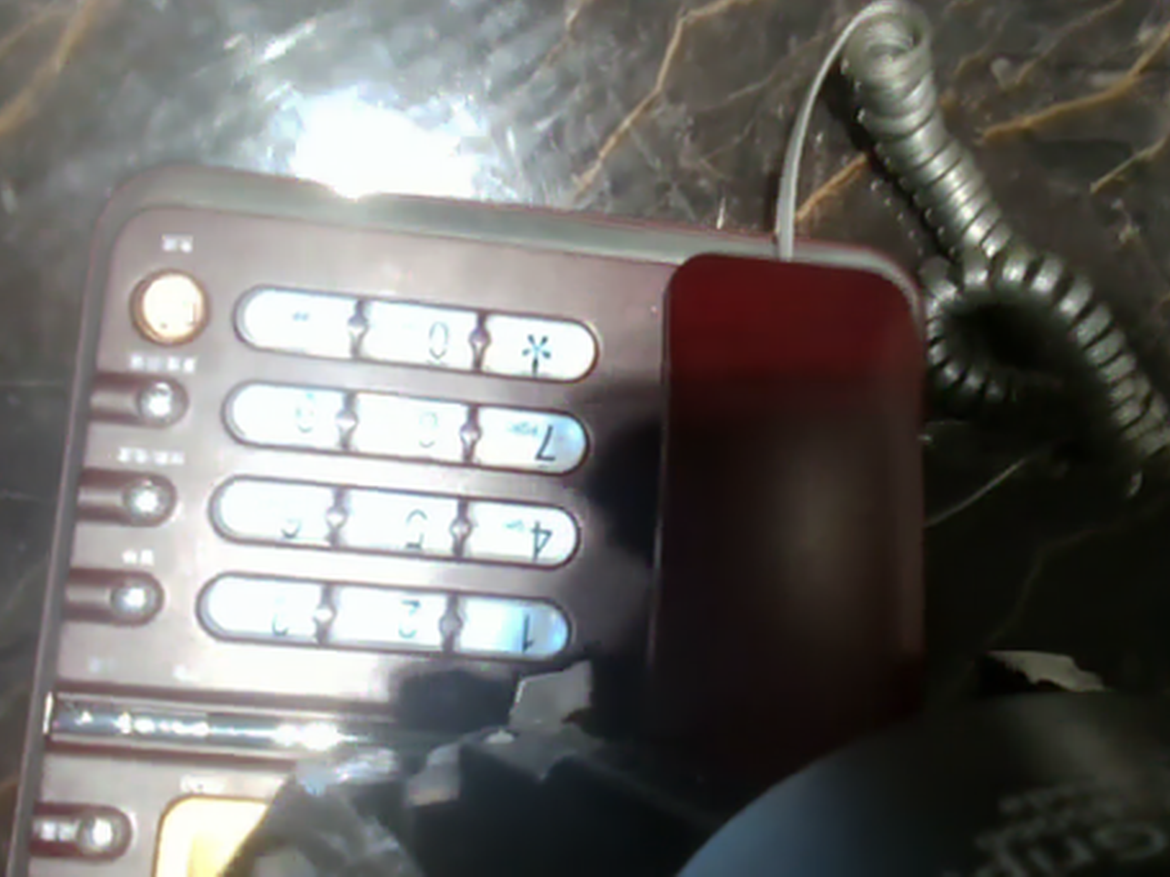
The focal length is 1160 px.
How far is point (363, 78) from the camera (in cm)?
25.2
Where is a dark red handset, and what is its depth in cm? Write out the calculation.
Location: (788, 595)
Opposite edges: (662, 516), (919, 527)
Apparent size = √((919 - 662)² + (527 - 516)²) = 257 px
Physical size ≈ 4.9 cm
Depth = focal length × physical size / apparent size = 1160 × 4.9 / 257 = 22.1 cm
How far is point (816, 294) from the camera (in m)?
0.222
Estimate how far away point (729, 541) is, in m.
0.218
